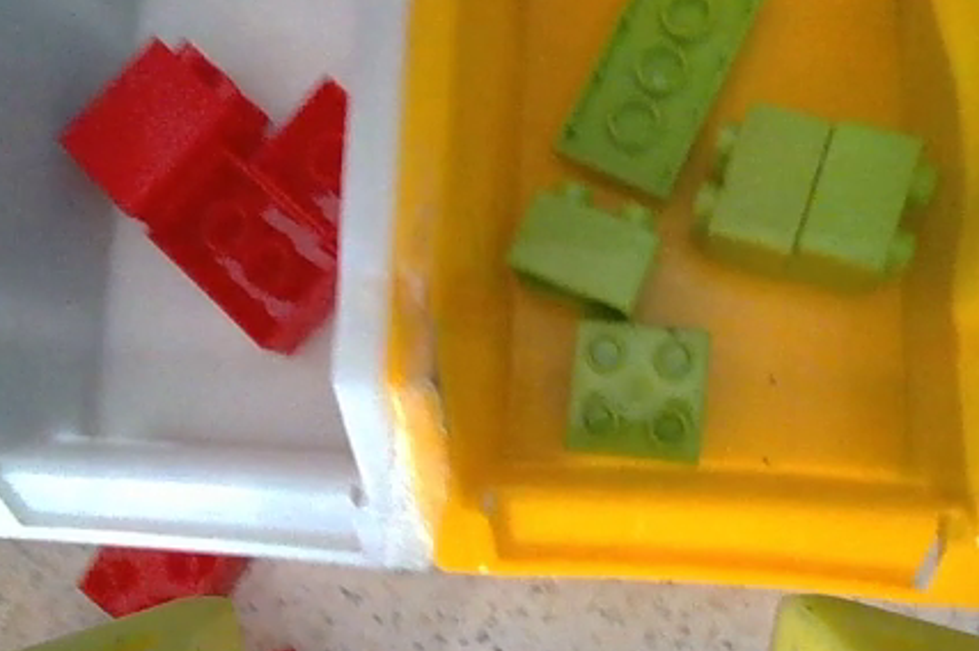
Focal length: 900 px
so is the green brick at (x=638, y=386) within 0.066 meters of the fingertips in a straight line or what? No
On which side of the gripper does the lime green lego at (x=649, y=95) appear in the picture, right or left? right
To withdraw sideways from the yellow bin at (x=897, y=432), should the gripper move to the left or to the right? left
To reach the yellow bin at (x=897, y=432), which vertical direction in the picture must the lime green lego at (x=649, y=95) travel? down
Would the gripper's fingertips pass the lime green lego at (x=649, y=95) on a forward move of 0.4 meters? Yes
